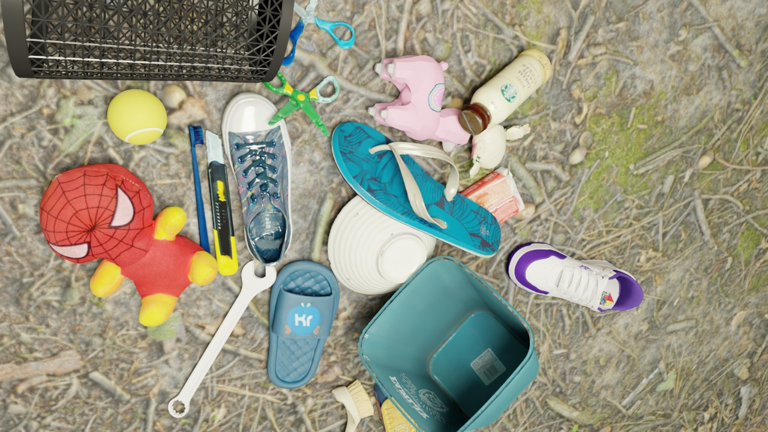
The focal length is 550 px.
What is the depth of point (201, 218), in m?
0.725
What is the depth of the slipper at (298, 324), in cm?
81.6
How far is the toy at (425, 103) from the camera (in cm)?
76.6
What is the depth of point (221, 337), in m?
0.793
